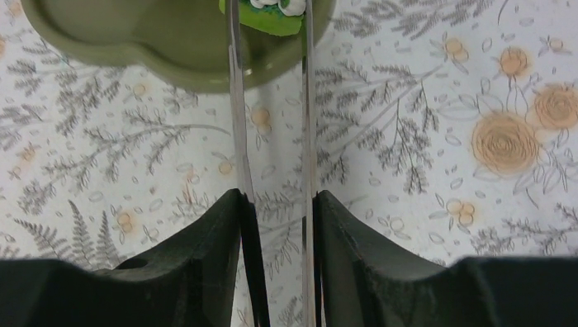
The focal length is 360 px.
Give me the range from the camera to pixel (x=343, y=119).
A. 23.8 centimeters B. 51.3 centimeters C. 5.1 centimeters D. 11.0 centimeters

A

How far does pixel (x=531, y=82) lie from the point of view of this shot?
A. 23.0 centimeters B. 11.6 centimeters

A

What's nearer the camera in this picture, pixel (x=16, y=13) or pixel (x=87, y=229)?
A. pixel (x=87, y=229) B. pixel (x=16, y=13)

A

